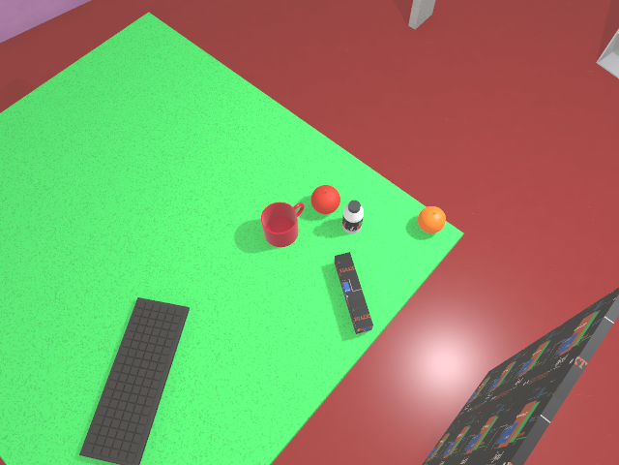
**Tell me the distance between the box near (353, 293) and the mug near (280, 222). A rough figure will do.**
1 ft

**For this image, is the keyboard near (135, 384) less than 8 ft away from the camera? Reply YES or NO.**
YES

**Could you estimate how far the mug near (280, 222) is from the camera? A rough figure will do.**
4 ft

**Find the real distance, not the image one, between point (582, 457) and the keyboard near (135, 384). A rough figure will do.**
5 ft

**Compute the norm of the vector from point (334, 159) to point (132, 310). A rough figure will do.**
2 ft

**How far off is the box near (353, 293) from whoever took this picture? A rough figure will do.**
4 ft

